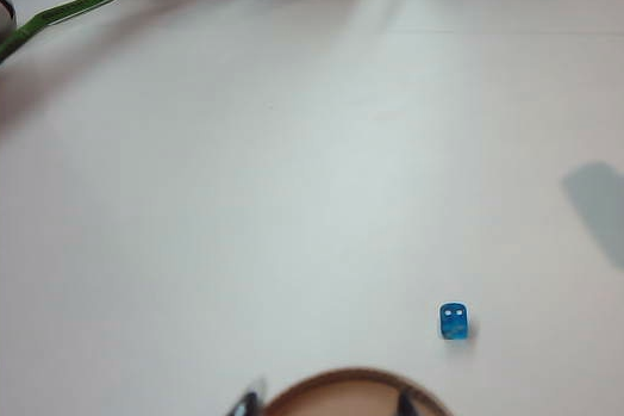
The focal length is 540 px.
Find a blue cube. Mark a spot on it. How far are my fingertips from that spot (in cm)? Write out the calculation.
Where the fingertips would meet: at (325, 415), depth: about 9.5 cm
Blue cube: at (454, 316), depth: about 23.5 cm
Ahead = object depth - fingertip depth = 23.5 - 9.5 = 14.0 cm
Right of the fingertips: about 4.2 cm
Down from the fingertips: about 1.3 cm
Straight-line distance = sqrt(ahead^2 + right^2 + down^2) = sqrt(14.0^2 + 4.2^2 + 1.3^2) = 14.7 cm
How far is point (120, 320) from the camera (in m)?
0.270
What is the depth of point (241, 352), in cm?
24.7
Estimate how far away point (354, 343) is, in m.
0.244
